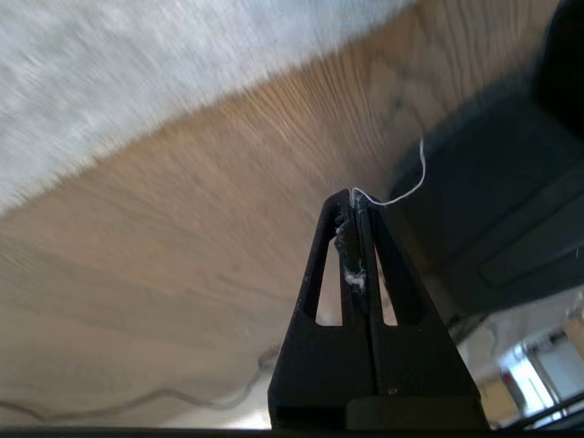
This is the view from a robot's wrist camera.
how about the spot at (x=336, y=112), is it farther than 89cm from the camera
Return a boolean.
false

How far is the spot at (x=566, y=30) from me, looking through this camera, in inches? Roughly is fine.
approximately 16in

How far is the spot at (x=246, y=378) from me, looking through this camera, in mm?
approximately 1086mm

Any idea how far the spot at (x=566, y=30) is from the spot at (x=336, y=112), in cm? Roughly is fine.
approximately 26cm

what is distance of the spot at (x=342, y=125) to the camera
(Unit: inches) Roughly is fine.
approximately 17in

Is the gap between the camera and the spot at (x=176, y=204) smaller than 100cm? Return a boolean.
true

